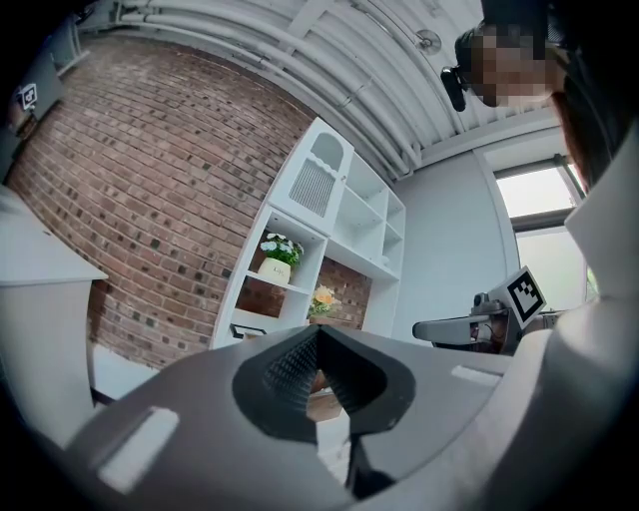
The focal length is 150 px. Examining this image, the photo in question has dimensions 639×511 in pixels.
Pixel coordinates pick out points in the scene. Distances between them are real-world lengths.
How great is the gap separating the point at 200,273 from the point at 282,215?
0.498 metres

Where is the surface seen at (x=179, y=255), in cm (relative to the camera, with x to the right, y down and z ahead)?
(-65.4, 2.0, 55.8)

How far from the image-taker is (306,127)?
1.070m

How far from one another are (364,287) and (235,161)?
52.97 inches

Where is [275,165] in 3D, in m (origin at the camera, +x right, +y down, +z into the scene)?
(-0.285, -0.567, 0.887)

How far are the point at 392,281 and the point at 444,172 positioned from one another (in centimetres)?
149.1

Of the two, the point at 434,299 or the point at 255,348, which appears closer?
the point at 255,348

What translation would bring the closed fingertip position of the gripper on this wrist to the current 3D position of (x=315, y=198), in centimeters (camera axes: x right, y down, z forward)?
(-2.4, -28.8, 52.8)

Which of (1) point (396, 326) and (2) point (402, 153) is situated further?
(2) point (402, 153)

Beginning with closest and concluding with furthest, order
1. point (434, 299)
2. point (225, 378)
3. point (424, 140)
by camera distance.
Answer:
point (225, 378) → point (434, 299) → point (424, 140)

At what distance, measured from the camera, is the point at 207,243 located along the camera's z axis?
2.105 feet

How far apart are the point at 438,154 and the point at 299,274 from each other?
203.0cm

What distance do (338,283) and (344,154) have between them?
87.3cm

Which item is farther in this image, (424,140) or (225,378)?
(424,140)

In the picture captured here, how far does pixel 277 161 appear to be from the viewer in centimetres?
89.6

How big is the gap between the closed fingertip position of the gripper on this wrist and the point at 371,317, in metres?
1.135

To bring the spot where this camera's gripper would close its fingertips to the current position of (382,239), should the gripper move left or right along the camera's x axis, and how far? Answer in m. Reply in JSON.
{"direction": "right", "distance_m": 0.408}

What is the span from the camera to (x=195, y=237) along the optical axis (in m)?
0.609

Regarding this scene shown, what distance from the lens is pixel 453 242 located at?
1081mm

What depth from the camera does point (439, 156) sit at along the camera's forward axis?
4.283ft

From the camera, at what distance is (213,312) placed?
624 mm

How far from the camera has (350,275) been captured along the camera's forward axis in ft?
3.886

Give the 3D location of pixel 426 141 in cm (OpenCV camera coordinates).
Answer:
(133.0, -136.3, 136.7)

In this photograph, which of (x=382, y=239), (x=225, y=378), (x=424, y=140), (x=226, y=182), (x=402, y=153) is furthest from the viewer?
(x=402, y=153)

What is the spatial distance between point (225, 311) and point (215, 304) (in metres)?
0.320

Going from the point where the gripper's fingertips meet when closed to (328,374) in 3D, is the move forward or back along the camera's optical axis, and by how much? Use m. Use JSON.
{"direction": "back", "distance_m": 0.028}

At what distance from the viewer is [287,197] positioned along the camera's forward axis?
1.829ft
